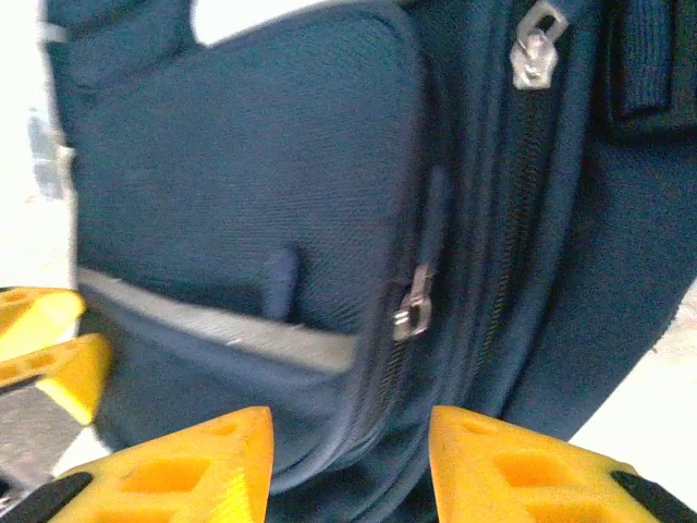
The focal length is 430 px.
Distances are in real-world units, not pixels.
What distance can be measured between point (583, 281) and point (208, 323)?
13.0 cm

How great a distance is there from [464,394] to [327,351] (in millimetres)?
45

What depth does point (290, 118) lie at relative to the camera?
0.475 ft

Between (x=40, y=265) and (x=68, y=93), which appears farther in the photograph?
(x=40, y=265)

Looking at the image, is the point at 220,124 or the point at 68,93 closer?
the point at 220,124

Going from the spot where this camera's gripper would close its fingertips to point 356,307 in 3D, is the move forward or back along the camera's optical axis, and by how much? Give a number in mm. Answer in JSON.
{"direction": "forward", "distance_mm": 35}

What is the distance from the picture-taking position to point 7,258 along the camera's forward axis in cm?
48.4

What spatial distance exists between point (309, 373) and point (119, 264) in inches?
5.90

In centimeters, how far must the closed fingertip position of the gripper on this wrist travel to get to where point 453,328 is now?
4.6

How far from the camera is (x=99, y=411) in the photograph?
21.7 centimetres

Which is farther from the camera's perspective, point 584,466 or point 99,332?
point 99,332

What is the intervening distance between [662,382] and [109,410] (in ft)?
0.78

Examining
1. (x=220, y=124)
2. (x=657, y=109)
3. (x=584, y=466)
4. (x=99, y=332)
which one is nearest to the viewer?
(x=584, y=466)

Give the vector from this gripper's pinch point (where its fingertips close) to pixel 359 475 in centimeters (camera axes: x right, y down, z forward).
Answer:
(0.3, 3.6, 5.1)

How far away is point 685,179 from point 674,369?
7.3 centimetres

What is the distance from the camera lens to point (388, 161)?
4.81 inches

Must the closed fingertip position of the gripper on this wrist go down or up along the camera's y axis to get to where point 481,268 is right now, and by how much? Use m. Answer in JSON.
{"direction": "up", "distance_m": 0.035}

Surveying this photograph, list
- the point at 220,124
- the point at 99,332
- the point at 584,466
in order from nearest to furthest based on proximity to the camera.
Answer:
1. the point at 584,466
2. the point at 220,124
3. the point at 99,332

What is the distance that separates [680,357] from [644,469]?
41 mm

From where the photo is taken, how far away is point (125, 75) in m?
0.23

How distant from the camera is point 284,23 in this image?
14.3cm

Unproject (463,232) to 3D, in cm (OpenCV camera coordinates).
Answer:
(3.2, -0.9, 12.0)

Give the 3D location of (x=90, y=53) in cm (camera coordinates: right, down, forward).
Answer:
(-15.2, -12.5, 24.9)

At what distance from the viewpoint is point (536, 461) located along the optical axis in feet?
0.23

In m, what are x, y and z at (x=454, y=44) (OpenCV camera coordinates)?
(0.029, -0.062, 0.118)

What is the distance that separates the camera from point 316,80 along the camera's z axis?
5.39 inches

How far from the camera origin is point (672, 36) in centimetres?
9.2
